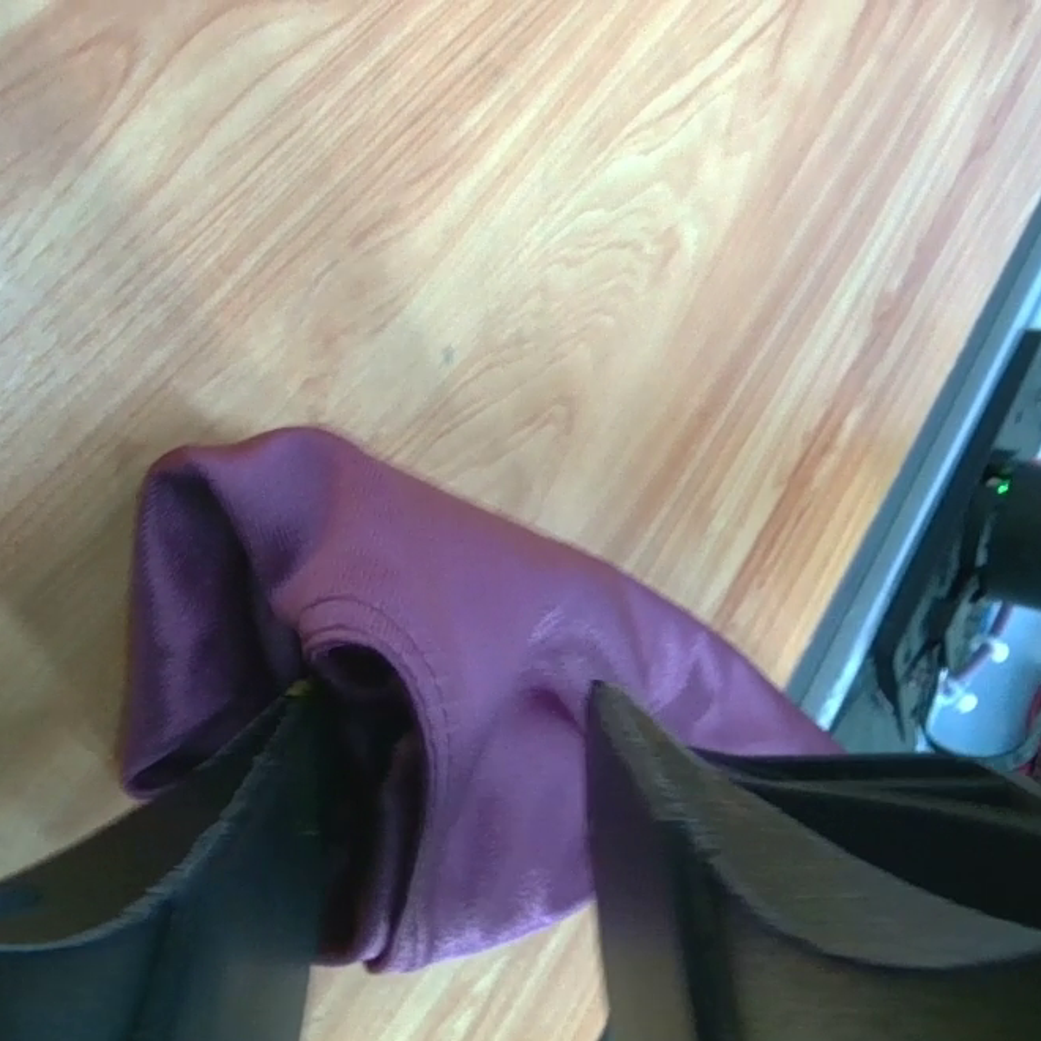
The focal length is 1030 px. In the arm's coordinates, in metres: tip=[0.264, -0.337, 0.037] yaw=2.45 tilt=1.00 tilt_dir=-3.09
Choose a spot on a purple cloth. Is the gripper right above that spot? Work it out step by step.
Purple cloth: at (320, 570)
Going straight down, the gripper lands at: (460, 707)
Gap right in the image: about -0.018 m
Gap up in the image: about 0.023 m
Image right, in the arm's axes = (cos(yaw), sin(yaw)) = (cos(2.45), sin(2.45)) = (-0.770, 0.638)
Image up, in the arm's axes = (-sin(yaw), cos(yaw)) = (-0.638, -0.770)
Move = gap right * image right + gap up * image up = -0.018 * (-0.770, 0.638) + 0.023 * (-0.638, -0.770) = (-0.001, -0.029) m
New position = tip + move = (0.264, -0.337) + (-0.001, -0.029) = (0.263, -0.366) m
Length of the move = sqrt((-0.001)^2 + (-0.029)^2) = 0.029 m
Lined up (within 0.02 m)? 0.029 >= 0.02, so no
